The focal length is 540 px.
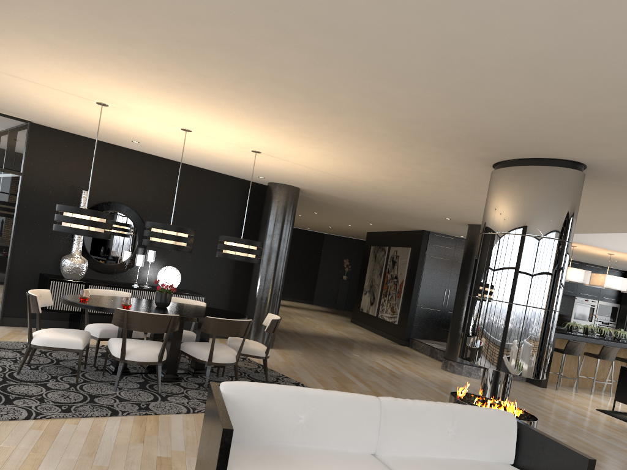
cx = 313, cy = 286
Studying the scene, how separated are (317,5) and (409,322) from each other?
10482 mm

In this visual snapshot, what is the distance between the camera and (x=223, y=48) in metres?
3.31

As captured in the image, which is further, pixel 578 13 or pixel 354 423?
pixel 354 423

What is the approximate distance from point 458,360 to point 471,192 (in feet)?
13.3

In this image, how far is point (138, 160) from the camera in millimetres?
8014

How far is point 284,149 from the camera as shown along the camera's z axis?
19.8 ft

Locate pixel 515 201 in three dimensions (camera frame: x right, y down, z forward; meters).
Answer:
(1.75, -0.74, 4.67)

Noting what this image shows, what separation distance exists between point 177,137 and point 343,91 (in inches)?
130

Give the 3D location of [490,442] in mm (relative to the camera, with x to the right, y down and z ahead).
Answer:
(1113, 980, 3406)

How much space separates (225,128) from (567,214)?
3341 millimetres

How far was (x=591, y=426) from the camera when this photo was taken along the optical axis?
24.0 feet

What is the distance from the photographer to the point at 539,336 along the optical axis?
14.9 ft

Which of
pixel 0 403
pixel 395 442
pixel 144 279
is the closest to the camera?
pixel 395 442

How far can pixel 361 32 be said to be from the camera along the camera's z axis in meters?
2.76

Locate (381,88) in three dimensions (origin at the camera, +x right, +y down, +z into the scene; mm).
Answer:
(443, -1298, 3536)

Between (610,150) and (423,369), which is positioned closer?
(610,150)

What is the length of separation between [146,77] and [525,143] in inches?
118

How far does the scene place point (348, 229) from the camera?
16483mm

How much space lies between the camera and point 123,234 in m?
8.01

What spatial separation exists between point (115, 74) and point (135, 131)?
2.30 metres

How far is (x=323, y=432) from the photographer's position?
3.11 m

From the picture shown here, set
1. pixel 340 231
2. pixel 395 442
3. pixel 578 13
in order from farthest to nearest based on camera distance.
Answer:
pixel 340 231 > pixel 395 442 > pixel 578 13

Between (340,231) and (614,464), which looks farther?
(340,231)
